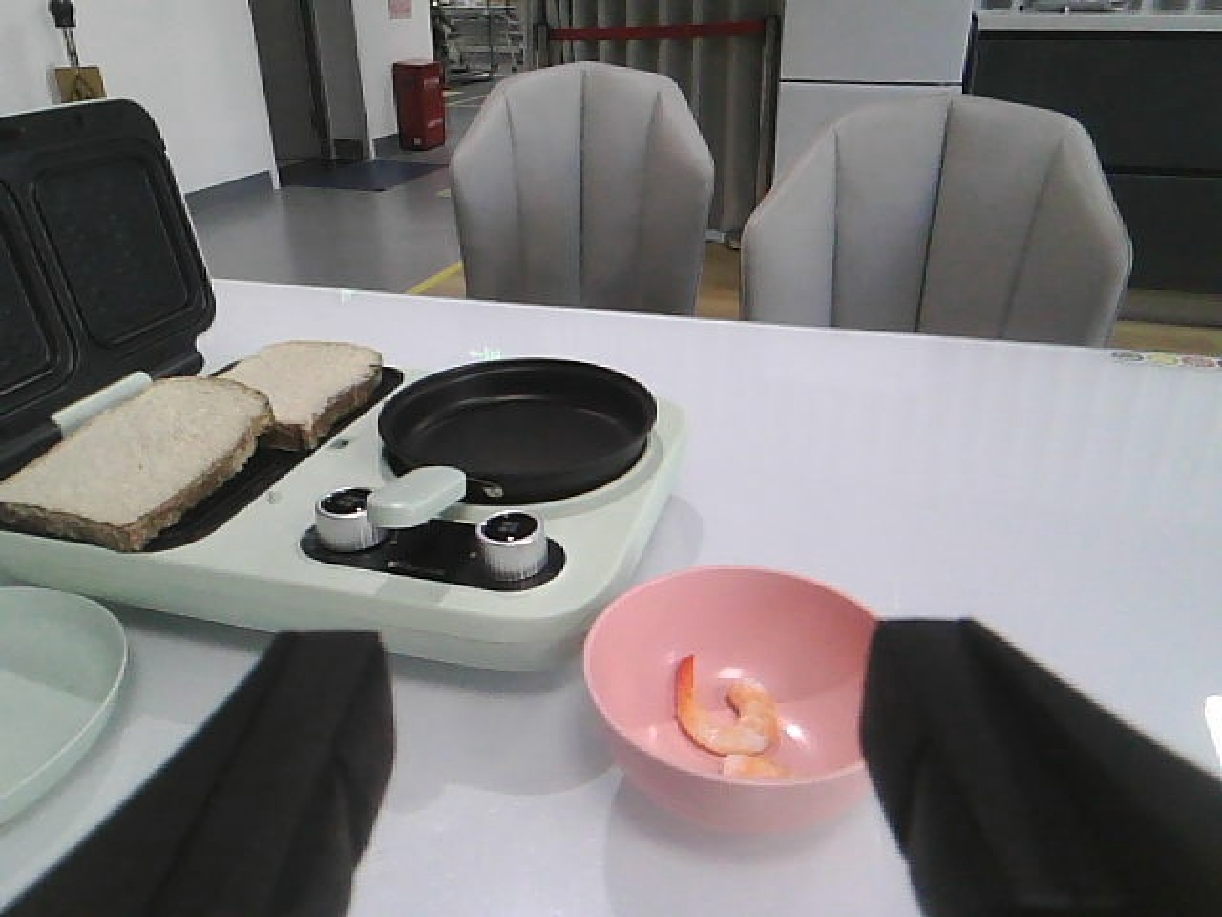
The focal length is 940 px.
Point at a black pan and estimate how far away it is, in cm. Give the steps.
Position in the image: (537, 430)
Edges: (380, 431), (648, 431)
Apparent size = 648 − 380 = 268 px
True size ≈ 15.5 cm
Distance = focal length × true size ÷ apparent size = 940 × 15.5 ÷ 268 = 54.4 cm
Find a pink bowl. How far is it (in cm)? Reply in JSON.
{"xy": [778, 629], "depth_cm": 42.9}
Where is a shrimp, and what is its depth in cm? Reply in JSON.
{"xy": [753, 734], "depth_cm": 40.2}
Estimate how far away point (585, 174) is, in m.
1.831
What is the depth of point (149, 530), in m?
0.459
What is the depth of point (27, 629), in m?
0.483
